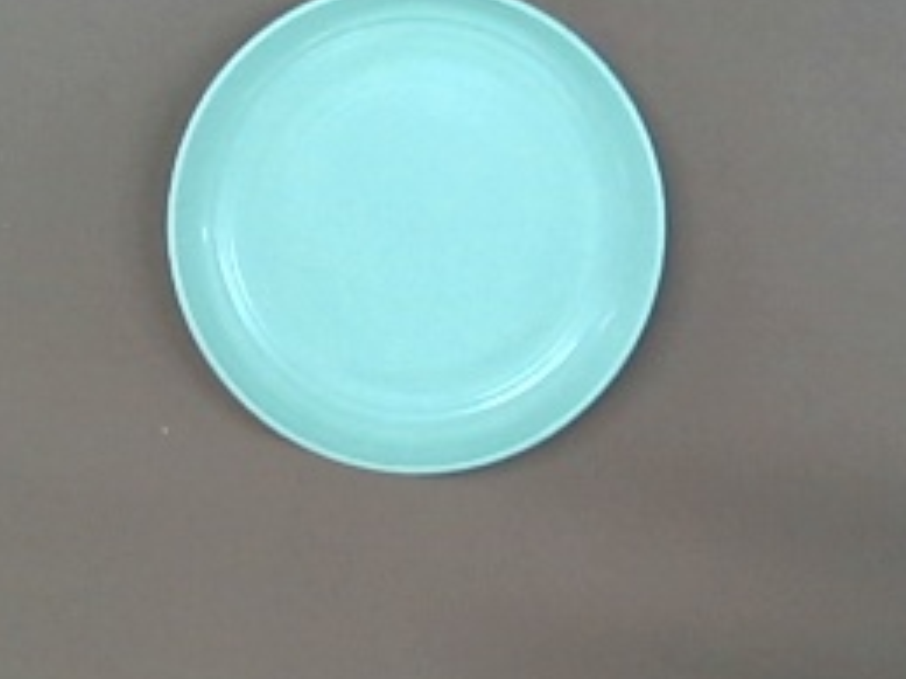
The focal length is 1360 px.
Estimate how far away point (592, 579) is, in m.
0.598
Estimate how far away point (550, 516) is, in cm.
59.3
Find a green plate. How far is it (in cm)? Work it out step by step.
Location: (414, 222)
Opposite edges: (169, 227), (666, 227)
Size in pixels = 666 − 169 = 497 px
Actual size ≈ 20.0 cm
Distance = focal length × actual size / size in pixels = 1360 × 20.0 / 497 = 54.7 cm
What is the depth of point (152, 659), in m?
0.614
